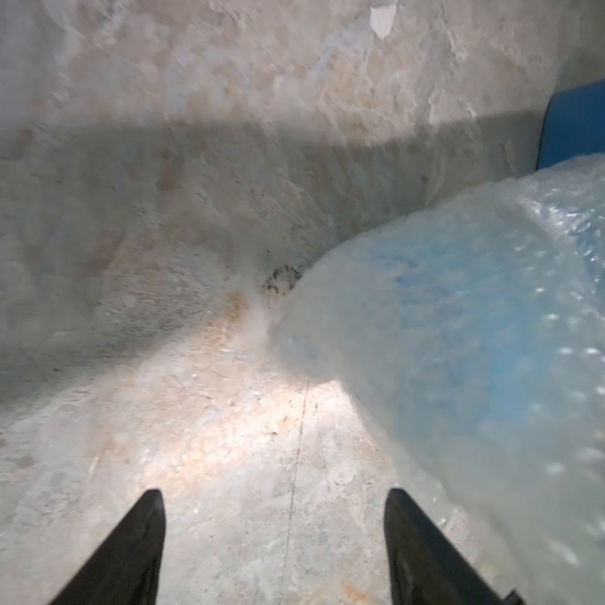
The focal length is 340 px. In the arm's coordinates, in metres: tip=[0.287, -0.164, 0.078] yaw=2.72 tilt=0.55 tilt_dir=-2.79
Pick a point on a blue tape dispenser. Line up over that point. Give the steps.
Blue tape dispenser: at (603, 120)
Where the gripper would land: (213, 407)
Gap right in the picture ≈ 0.236 m
Gap up in the picture ≈ 0.145 m
Picture right, in the arm's axes = (cos(yaw), sin(yaw)) = (cos(2.72), sin(2.72)) = (-0.912, 0.409)
Picture up, in the arm's axes = (-sin(yaw), cos(yaw)) = (-0.409, -0.912)
Move = gap right × picture right + gap up × picture up = 0.236 × (-0.912, 0.409) + 0.145 × (-0.409, -0.912) = (-0.275, -0.036) m
Target = tip + move = (0.287, -0.164) + (-0.275, -0.036) = (0.012, -0.200) m
Distance to move = √((-0.275)² + (-0.036)²) = 0.277 m
Lined up before moving (within 0.02 m)? 0.277 ≥ 0.02, so no
